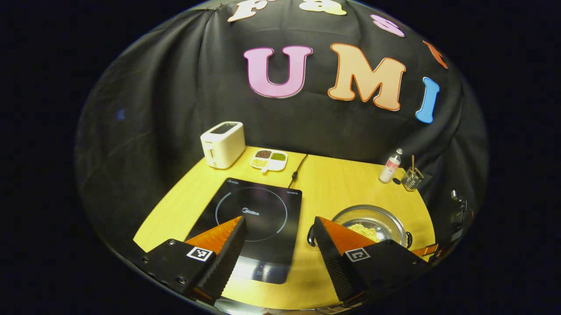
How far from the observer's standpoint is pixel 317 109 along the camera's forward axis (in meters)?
0.551

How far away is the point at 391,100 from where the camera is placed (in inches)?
16.56

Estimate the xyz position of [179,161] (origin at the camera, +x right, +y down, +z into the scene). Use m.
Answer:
(-0.588, -0.005, 0.656)

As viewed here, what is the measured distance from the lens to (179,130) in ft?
1.942

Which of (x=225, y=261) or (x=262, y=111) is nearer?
(x=225, y=261)

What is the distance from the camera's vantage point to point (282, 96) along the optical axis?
549mm

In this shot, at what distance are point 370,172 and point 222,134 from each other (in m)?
0.712

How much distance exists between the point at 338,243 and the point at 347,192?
463mm

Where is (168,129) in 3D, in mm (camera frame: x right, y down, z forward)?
(-588, -196, 533)

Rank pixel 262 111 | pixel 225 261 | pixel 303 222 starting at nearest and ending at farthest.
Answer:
pixel 225 261
pixel 303 222
pixel 262 111

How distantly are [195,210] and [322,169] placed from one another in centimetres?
54.6

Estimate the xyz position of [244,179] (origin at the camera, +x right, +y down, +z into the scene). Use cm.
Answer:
(-14.7, 7.6, 54.1)

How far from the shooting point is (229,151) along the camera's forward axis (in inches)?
22.62

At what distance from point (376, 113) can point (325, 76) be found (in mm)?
293

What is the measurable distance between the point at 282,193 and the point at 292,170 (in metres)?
0.195

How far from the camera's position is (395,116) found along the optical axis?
1.529 ft

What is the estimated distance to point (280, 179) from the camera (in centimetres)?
54.9

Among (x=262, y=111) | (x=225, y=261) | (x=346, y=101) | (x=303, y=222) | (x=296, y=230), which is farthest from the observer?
(x=262, y=111)

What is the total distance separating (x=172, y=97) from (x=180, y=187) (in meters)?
0.518

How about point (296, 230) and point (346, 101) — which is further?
point (346, 101)

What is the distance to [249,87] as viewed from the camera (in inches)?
21.57

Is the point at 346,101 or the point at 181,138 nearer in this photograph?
the point at 346,101

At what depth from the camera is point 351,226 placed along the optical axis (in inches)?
12.61
